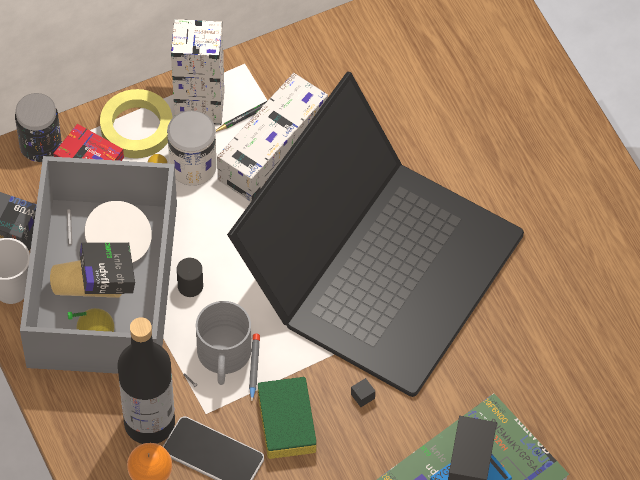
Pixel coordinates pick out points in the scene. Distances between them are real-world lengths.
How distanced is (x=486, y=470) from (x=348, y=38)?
33.85 inches

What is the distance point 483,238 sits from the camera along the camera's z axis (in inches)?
159.04

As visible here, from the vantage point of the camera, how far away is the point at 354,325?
3960 millimetres

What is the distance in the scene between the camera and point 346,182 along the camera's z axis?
4.007 meters

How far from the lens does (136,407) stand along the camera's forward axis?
3767 millimetres

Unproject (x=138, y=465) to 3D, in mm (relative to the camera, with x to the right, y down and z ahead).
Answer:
(-263, 327, 3793)

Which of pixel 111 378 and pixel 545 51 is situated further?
pixel 545 51

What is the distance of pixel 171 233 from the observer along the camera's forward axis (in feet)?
13.108

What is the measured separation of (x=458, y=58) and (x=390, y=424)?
2.179 feet

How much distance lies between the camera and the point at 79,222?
4053 mm

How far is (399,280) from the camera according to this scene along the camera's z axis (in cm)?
399.9

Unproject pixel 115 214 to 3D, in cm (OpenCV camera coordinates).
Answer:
(-31.3, -3.9, 401.5)

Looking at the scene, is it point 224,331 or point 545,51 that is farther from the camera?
point 545,51

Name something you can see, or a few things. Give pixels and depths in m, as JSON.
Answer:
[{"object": "mug", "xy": [223, 338], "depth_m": 3.955}, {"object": "laptop", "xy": [369, 247], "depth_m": 4.029}]

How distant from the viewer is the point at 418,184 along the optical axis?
160.86 inches

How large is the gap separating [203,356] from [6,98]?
2.361ft

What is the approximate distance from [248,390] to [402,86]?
59.5cm

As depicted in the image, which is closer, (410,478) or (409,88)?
(410,478)
